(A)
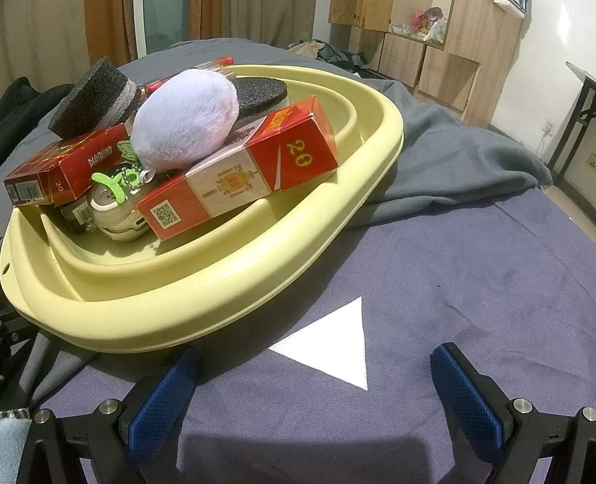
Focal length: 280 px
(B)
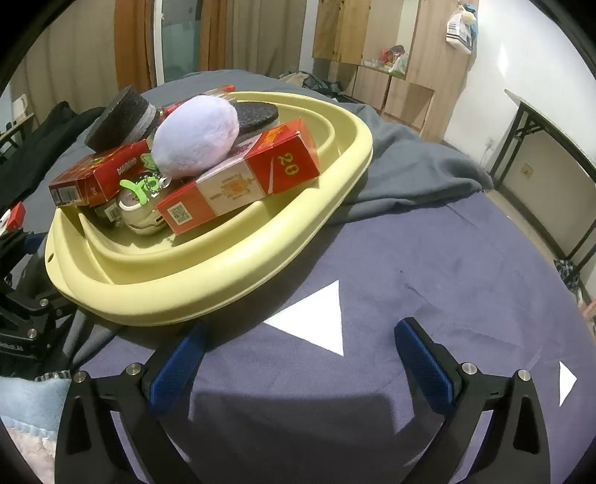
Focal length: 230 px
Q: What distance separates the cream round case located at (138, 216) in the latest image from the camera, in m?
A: 0.12
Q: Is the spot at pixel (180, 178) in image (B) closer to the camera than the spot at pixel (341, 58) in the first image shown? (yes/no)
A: yes
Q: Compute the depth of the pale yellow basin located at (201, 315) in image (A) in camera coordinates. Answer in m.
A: 0.08
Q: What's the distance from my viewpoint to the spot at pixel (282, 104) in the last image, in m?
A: 0.22
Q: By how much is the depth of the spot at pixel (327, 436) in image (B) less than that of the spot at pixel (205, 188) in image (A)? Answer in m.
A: 0.03
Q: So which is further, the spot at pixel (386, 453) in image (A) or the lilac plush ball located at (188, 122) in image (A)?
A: lilac plush ball located at (188, 122) in image (A)
